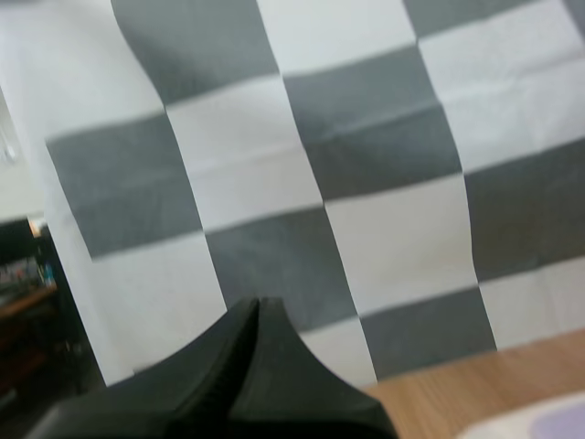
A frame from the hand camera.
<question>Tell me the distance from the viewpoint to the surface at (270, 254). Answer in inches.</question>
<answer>Around 17.5 inches</answer>
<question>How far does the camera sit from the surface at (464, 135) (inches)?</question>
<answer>Around 15.0 inches</answer>
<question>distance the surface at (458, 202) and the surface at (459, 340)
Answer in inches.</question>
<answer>Around 7.1 inches</answer>
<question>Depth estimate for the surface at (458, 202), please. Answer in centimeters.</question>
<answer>Around 40.0 centimeters</answer>
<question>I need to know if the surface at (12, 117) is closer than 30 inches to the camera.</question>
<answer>Yes</answer>
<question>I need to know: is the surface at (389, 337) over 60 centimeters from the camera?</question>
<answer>No</answer>
